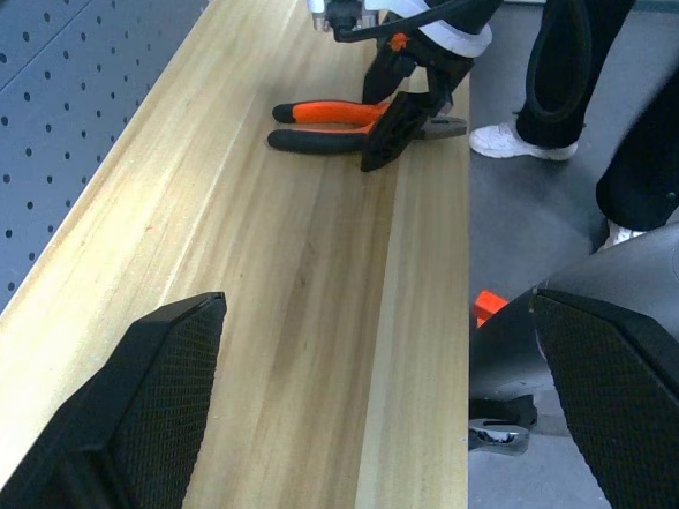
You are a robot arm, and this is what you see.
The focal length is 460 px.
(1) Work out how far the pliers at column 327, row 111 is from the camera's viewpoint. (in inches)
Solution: It's 14.8 in away.
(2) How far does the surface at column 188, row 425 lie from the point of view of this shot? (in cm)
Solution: It's roughly 7.9 cm from the lens.
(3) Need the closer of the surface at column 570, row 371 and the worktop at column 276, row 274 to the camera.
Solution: The surface at column 570, row 371 is closer to the camera.
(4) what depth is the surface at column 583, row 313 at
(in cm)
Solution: 8.4 cm from the camera.
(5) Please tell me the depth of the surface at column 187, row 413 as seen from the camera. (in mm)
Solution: About 78 mm.
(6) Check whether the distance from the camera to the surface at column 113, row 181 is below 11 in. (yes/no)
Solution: no
